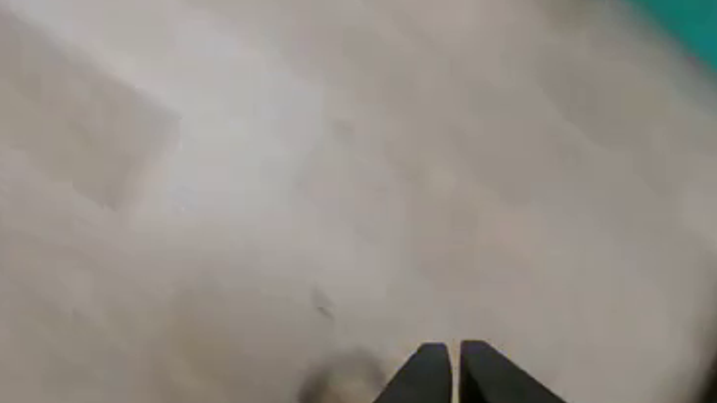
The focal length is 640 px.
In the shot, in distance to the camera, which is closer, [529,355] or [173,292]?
[173,292]

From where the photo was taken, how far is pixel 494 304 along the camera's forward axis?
295 millimetres

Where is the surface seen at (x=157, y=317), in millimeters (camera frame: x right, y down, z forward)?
(-84, 50, 269)

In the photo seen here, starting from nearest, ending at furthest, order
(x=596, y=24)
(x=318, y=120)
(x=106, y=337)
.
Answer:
(x=106, y=337), (x=318, y=120), (x=596, y=24)

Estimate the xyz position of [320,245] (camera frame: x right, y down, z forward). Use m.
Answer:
(-0.017, 0.020, 0.284)

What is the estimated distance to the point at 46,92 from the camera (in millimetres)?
271

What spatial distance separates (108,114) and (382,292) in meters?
0.140

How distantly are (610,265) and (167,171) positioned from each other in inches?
8.40

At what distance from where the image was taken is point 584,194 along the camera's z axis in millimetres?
309

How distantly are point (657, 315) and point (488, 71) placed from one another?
149 mm

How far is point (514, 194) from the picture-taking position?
0.303 m

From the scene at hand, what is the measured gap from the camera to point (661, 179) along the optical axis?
1.042 feet

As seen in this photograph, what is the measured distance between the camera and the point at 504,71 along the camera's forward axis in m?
0.309

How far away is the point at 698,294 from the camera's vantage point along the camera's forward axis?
1.032 feet

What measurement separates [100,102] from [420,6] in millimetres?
149

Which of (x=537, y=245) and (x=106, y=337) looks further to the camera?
(x=537, y=245)

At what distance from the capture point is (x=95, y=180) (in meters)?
0.270

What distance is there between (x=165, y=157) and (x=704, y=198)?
0.872 feet

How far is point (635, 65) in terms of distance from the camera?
12.67 inches

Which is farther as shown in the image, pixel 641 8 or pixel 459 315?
pixel 641 8

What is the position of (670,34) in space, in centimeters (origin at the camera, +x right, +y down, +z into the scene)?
(16.0, -8.5, 32.3)

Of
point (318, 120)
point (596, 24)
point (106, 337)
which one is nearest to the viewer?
point (106, 337)

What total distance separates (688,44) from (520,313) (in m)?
0.164
